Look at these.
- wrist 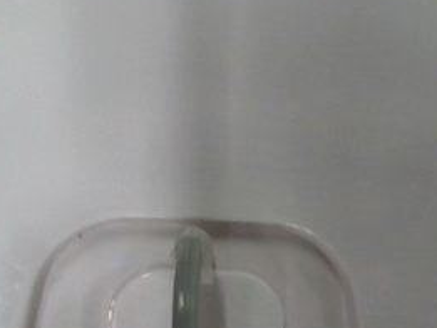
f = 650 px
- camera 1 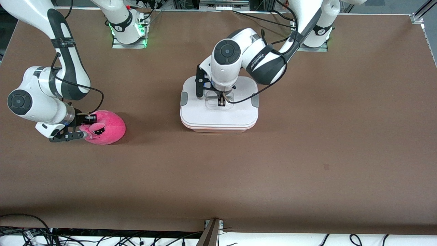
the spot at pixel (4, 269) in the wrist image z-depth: 0.20 metres
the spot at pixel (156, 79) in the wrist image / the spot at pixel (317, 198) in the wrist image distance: 0.06 metres
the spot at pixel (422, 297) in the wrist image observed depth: 0.21 metres
